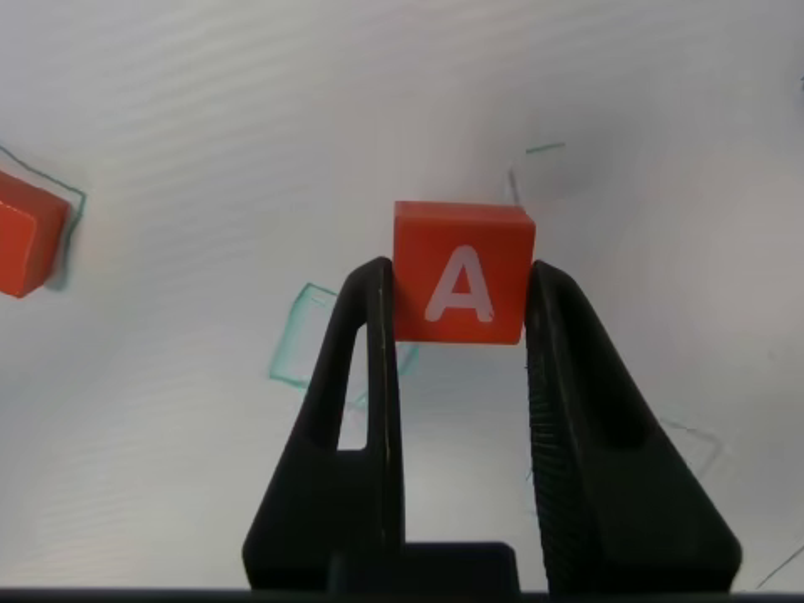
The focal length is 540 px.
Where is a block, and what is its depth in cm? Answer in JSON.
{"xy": [461, 242], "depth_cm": 11.6}
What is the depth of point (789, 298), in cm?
17.5
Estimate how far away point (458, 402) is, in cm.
19.3
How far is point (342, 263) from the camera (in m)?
0.170
